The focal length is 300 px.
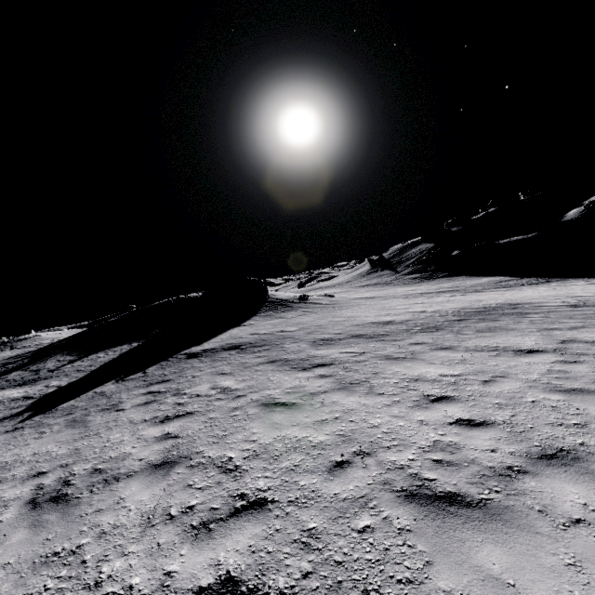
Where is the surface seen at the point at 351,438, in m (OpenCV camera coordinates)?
(0.91, 2.35, 4.96)

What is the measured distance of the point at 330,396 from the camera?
6891 millimetres

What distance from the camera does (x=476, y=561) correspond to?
2648mm

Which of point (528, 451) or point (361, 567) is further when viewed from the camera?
point (528, 451)

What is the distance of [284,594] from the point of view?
8.73 feet

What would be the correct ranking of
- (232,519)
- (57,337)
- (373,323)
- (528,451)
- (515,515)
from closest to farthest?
(515,515), (232,519), (528,451), (373,323), (57,337)

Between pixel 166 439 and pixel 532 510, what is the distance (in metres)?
6.03

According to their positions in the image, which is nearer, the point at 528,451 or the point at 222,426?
the point at 528,451

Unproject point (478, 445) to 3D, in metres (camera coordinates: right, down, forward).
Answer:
(2.60, 2.13, 4.28)

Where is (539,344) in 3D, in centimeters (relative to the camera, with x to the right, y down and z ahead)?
(703, 136, 864)

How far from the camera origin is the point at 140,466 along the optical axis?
17.4 feet

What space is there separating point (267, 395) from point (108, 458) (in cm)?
348

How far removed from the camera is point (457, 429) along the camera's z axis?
4746 mm

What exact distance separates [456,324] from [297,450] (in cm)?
1042

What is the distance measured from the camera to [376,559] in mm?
2834

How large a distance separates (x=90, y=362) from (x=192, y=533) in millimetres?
17515

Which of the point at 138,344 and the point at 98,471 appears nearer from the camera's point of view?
the point at 98,471

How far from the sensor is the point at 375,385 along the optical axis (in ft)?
23.5

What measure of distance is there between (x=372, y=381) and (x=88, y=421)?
772 centimetres

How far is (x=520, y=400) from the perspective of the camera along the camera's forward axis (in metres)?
5.41

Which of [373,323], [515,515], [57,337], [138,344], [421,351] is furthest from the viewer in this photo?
[57,337]

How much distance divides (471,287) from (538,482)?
109 ft

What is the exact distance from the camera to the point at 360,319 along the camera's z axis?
56.9ft
